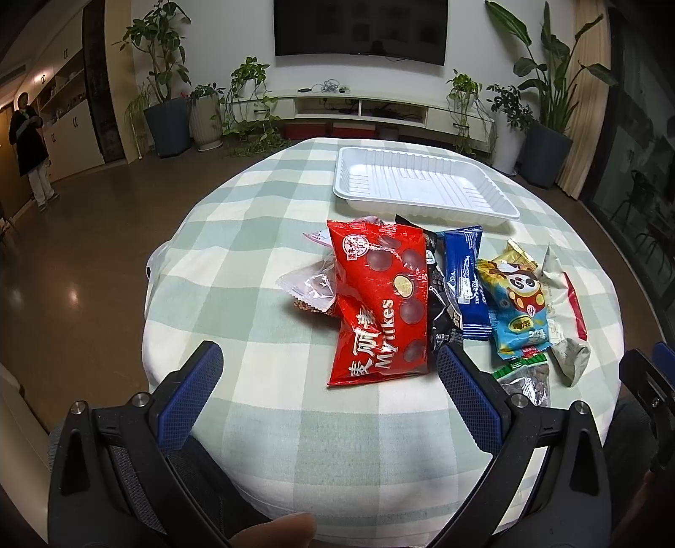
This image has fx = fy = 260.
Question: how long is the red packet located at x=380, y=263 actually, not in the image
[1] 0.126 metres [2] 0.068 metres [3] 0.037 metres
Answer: [1] 0.126 metres

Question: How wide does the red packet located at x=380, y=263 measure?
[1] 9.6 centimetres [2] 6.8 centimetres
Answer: [2] 6.8 centimetres

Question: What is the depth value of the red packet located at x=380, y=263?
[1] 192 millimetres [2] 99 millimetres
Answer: [1] 192 millimetres

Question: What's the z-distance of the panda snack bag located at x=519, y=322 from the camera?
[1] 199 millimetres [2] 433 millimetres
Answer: [1] 199 millimetres

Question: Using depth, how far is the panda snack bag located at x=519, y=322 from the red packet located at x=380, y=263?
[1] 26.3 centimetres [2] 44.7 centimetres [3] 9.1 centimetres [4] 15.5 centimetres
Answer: [4] 15.5 centimetres

